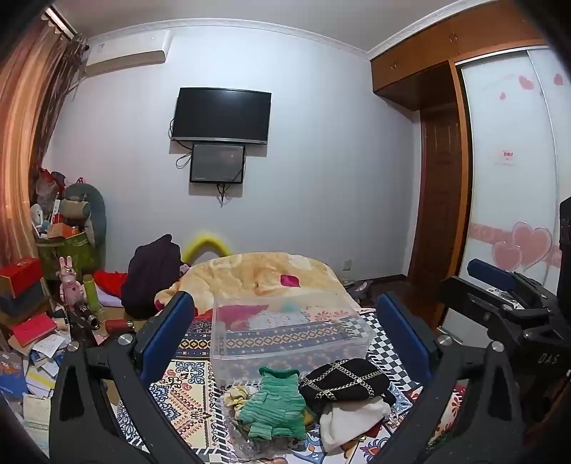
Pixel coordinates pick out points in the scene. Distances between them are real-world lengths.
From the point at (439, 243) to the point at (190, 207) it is 2.4 m.
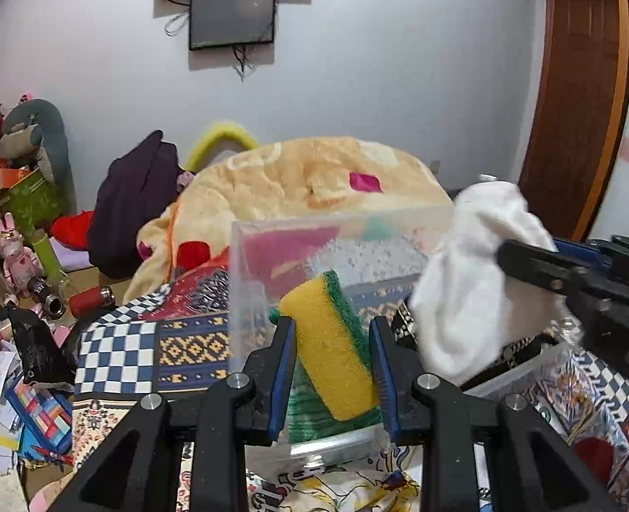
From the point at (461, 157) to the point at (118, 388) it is 2.2 m.
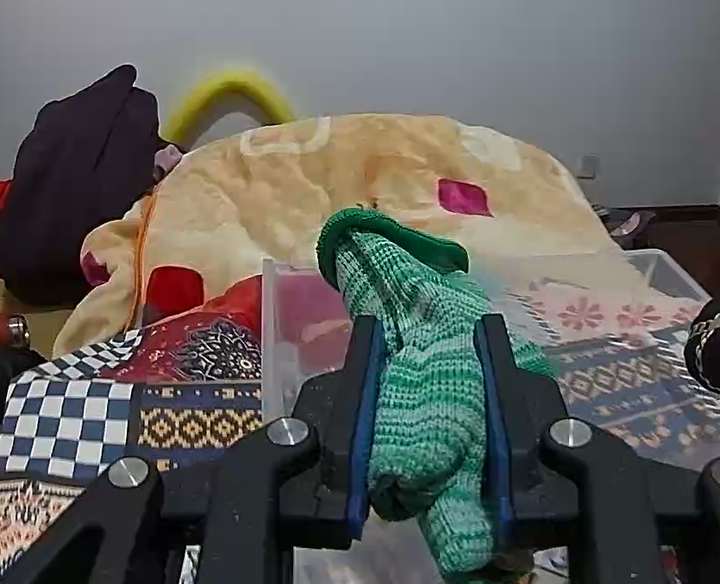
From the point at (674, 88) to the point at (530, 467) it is 2.2 m.
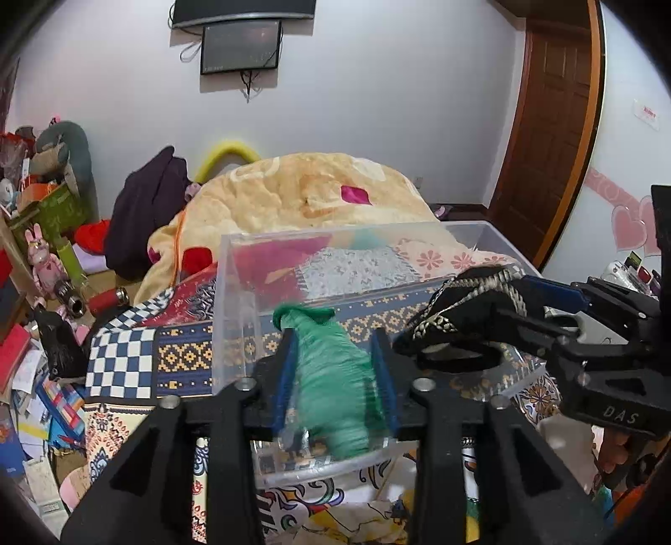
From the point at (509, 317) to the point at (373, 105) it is 1.6 m.
